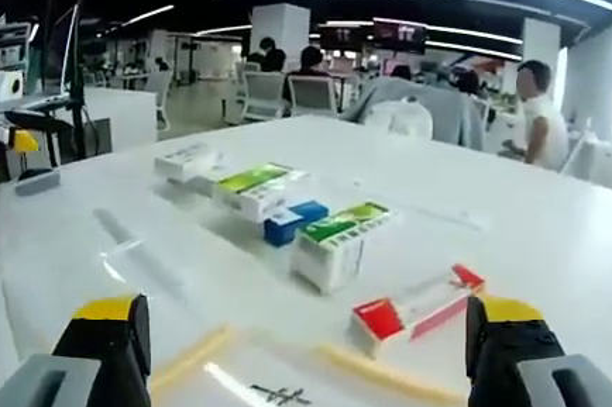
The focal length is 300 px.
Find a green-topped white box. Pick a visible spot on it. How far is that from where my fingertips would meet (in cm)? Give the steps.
Where the fingertips would meet: pixel (327, 289), depth ≈ 12.8 cm
Green-topped white box: pixel (326, 257), depth ≈ 25.7 cm
Ahead = object depth - fingertip depth = 25.7 - 12.8 = 12.9 cm
Right of the fingertips ≈ 0.9 cm
Down from the fingertips ≈ 2.4 cm
Distance = √(ahead² + right² + down²) = √(12.9² + 0.9² + 2.4²) = 13.2 cm
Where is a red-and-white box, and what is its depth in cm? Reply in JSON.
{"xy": [423, 306], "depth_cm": 22.4}
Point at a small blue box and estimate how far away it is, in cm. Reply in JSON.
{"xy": [279, 228], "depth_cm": 33.8}
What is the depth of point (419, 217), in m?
0.434
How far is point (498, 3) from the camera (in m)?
3.922
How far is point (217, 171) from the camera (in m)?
0.485
